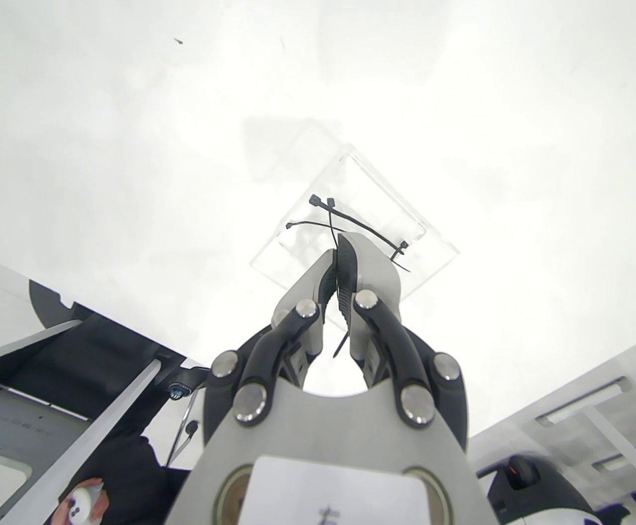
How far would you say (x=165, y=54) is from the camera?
132 mm

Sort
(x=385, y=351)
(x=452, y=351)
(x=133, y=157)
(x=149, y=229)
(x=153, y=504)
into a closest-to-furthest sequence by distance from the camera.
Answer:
(x=385, y=351), (x=133, y=157), (x=149, y=229), (x=452, y=351), (x=153, y=504)

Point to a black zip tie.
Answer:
(342,343)

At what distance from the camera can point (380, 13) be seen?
123 mm

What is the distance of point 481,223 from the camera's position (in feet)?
0.558

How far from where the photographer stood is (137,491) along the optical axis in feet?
1.894

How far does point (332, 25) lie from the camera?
12.6 cm

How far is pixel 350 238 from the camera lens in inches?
4.60

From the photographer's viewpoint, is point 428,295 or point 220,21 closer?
point 220,21

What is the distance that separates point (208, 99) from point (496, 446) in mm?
2173

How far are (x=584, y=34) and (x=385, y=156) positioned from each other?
0.412 feet

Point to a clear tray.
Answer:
(382, 194)

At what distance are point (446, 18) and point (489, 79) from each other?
4.2 centimetres

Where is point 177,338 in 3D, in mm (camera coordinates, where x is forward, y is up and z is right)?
(217, -91, -157)

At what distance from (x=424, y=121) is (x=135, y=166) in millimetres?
201

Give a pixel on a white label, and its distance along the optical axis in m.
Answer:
(328, 489), 0.043 m

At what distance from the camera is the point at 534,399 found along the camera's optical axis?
0.249 meters

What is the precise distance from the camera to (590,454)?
146.1 cm

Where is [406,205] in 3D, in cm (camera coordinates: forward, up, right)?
(16.5, 3.0, 5.1)

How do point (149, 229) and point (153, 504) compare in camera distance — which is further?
point (153, 504)
